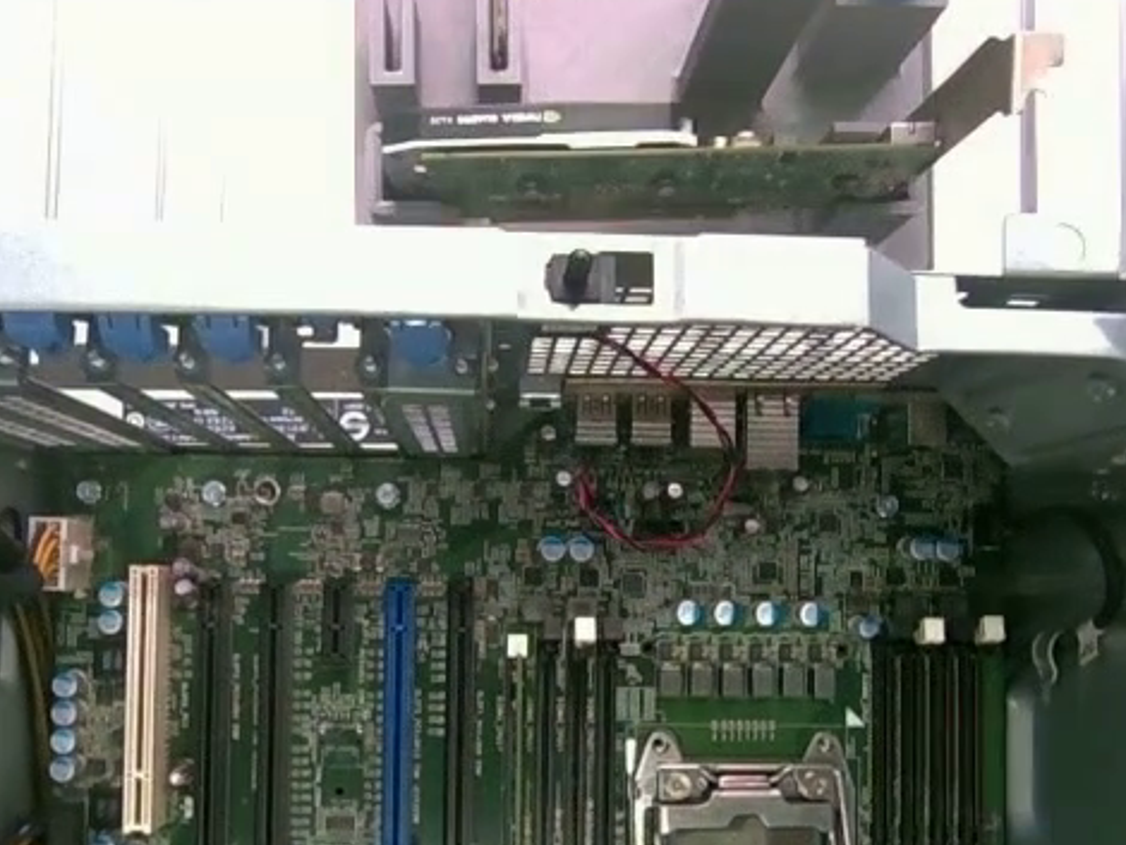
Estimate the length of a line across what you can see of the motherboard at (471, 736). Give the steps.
Actual span ≈ 31.1 cm
Edge pixels: (55, 762), (988, 704)
Span in pixels = sqrt((988 - 55)^2 + (762 - 704)^2) = 935 px
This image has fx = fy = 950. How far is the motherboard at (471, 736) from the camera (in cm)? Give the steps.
Depth = focal length * actual span / span in pixels = 950 * 31.1 / 935 = 31.6 cm
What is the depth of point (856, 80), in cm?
34.3
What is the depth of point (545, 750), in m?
0.315
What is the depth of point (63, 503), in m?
0.316
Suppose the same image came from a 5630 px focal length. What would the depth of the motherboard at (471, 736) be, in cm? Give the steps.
Depth = focal length * actual span / span in pixels = 5630 * 31.1 / 935 = 187.3 cm
